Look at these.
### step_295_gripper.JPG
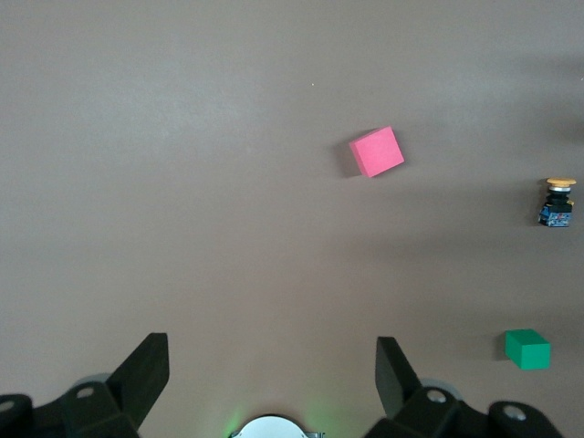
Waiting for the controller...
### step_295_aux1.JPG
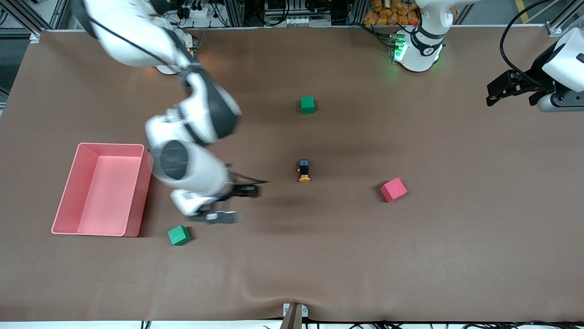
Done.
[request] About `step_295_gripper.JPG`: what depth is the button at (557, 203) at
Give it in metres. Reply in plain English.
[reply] From where the picture was taken, the button at (557, 203) is about 0.584 m away.
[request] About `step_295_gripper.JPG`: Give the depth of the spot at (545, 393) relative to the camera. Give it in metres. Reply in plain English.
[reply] The camera is separated from the spot at (545, 393) by 0.693 m.
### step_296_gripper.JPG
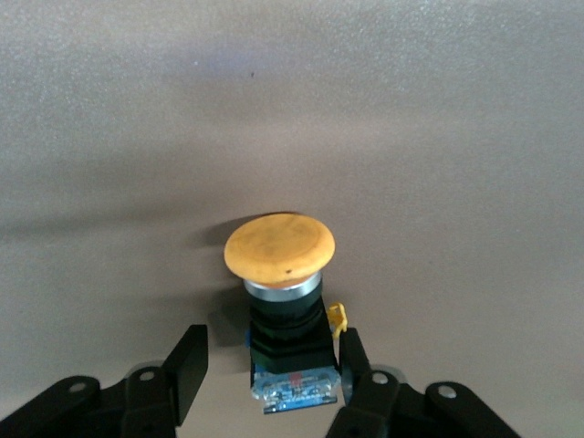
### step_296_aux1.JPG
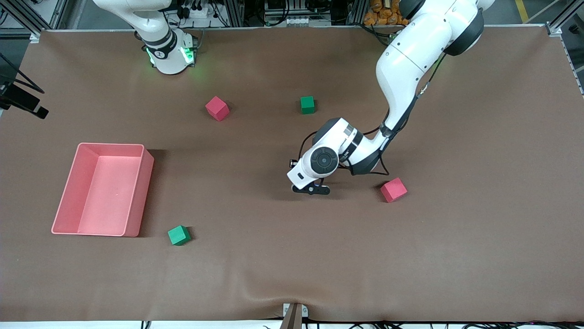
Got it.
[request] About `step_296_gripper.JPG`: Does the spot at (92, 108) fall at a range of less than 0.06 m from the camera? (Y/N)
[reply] N
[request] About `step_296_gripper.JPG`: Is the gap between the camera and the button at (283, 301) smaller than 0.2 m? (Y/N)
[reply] Y
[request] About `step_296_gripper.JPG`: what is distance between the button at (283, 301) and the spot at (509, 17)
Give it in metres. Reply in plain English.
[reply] The distance of the button at (283, 301) from the spot at (509, 17) is about 0.122 m.
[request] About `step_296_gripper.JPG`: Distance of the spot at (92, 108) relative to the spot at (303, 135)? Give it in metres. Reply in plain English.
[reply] The spot at (303, 135) and the spot at (92, 108) are 0.070 m apart.
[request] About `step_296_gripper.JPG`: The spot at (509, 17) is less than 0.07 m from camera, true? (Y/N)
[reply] N
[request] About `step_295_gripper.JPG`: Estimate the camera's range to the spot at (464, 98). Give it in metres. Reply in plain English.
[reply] The distance from the camera to the spot at (464, 98) comes out to 0.575 m.
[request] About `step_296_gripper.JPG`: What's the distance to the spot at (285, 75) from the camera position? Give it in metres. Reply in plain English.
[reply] The spot at (285, 75) is at a depth of 0.117 m.
